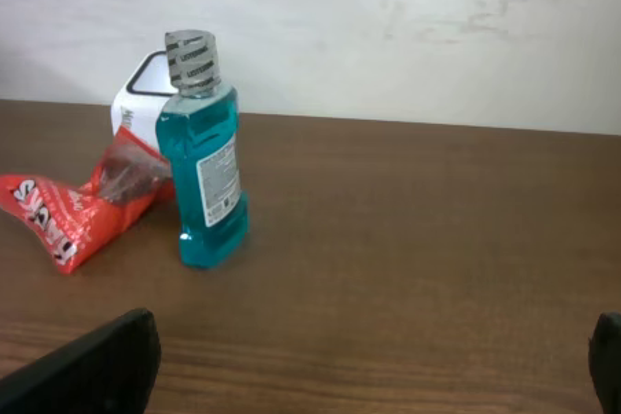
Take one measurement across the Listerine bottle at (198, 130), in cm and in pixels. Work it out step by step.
Physical size ≈ 17.6 cm
Opposite edges: (189, 31), (211, 265)
Size in pixels = √((211 - 189)² + (265 - 31)²) = 235 px
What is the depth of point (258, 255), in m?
0.372
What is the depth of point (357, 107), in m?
0.633
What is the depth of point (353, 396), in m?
0.266
